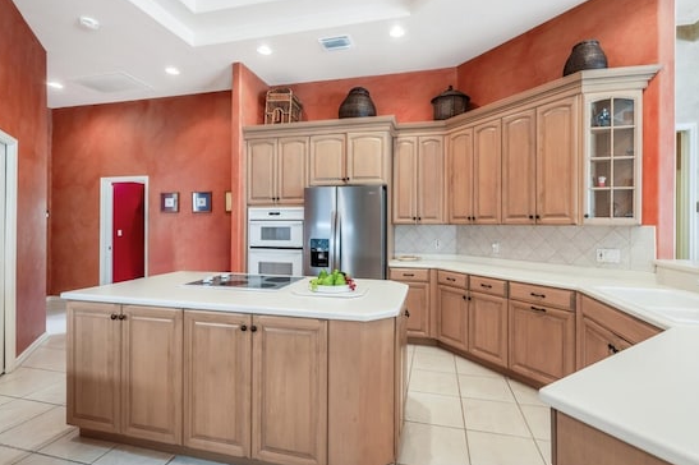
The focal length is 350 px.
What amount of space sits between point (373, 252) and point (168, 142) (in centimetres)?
360

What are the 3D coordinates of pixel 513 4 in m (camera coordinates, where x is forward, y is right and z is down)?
(2.85, 1.39, -1.94)

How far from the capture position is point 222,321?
1.84m

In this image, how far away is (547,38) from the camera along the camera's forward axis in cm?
313

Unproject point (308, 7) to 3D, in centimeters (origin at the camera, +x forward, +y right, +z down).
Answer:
(313, -37, -207)

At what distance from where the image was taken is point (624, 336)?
6.29ft

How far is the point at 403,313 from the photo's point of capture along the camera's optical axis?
2.01 m

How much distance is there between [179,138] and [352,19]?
10.4 feet

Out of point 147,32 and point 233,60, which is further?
point 233,60

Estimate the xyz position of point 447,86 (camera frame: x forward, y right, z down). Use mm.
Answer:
(4087, 1190, -1766)

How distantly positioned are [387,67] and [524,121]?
1819 mm

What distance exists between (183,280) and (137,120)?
3913 mm

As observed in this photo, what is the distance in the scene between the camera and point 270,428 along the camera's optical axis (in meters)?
1.79

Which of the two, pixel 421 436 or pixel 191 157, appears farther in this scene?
pixel 191 157

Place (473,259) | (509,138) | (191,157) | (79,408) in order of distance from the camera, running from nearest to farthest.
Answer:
1. (79,408)
2. (509,138)
3. (473,259)
4. (191,157)

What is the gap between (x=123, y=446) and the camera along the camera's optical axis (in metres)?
2.09

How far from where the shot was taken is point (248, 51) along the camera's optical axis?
3.71m

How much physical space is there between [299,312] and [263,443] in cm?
72

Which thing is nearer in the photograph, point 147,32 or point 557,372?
point 557,372

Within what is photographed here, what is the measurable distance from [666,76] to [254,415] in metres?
3.54

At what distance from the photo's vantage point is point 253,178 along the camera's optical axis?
406cm

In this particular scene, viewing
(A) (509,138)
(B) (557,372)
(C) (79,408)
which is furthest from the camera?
(A) (509,138)

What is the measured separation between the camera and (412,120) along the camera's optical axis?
420cm
